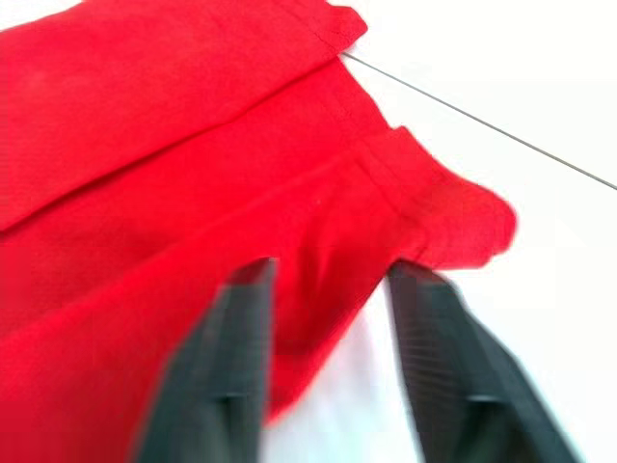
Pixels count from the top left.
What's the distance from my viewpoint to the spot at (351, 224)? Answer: ~12.1 centimeters
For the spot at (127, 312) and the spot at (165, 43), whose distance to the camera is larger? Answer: the spot at (165, 43)
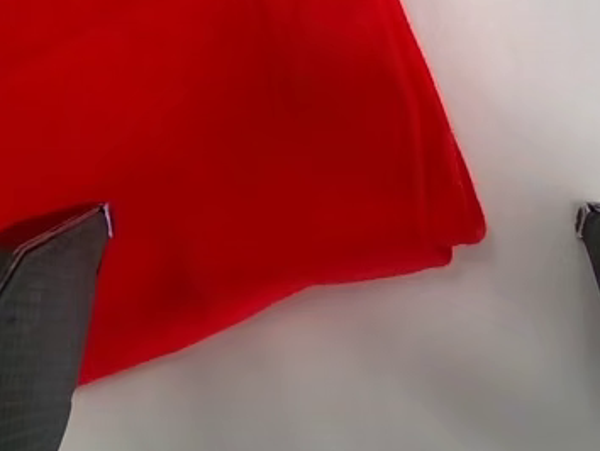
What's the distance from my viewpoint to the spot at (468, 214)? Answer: ~10.4 centimeters
